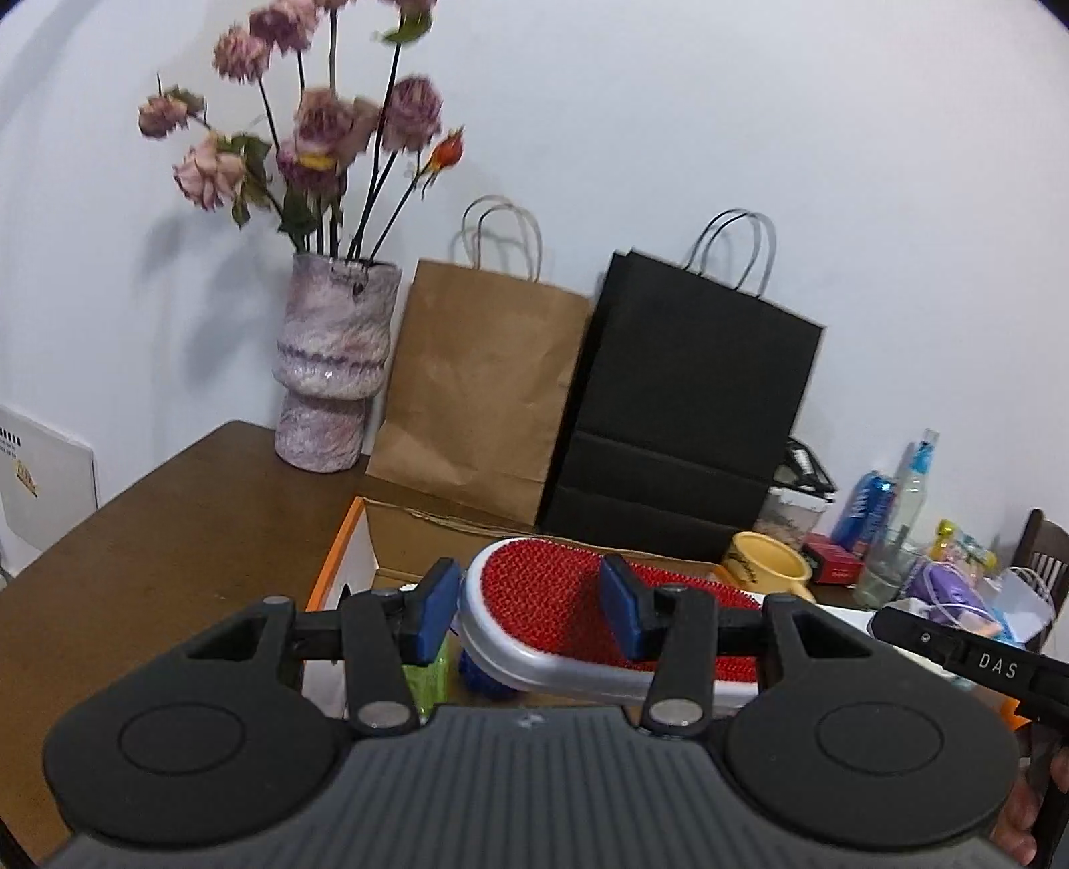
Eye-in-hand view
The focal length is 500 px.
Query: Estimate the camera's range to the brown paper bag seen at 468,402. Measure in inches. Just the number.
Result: 21.9
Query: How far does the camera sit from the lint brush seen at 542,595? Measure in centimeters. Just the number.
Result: 14.9
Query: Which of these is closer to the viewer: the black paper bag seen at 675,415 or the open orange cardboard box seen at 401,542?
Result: open orange cardboard box
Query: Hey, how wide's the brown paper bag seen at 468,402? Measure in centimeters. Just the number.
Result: 20.6
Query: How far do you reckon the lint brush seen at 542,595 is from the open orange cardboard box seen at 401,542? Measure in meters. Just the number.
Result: 0.272
